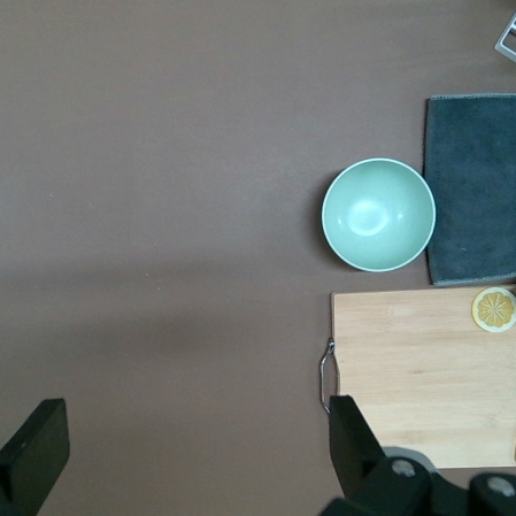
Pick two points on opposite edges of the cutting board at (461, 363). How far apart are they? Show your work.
True size ≈ 23.4 cm
Edges: (461, 287), (463, 467)
Size in pixels = sqrt((463 - 461)^2 + (467 - 287)^2) = 180 px
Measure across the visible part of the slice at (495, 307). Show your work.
True size ≈ 5.6 cm
Edges: (495, 287), (495, 331)
Size in pixels = 331 - 287 = 44 px
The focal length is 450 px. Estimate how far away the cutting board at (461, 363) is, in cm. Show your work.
Distance from the camera = focal length * true size / size in pixels = 450 * 23.4 / 180 = 58.5 cm
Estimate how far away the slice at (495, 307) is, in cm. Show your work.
Distance from the camera = focal length * true size / size in pixels = 450 * 5.6 / 44 = 57.3 cm
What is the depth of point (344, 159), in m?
0.569
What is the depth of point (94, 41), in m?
0.568
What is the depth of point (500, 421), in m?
0.570
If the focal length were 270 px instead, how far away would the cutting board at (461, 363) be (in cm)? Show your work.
Distance from the camera = focal length * true size / size in pixels = 270 * 23.4 / 180 = 35.1 cm
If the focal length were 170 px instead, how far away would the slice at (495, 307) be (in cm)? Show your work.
Distance from the camera = focal length * true size / size in pixels = 170 * 5.6 / 44 = 21.6 cm
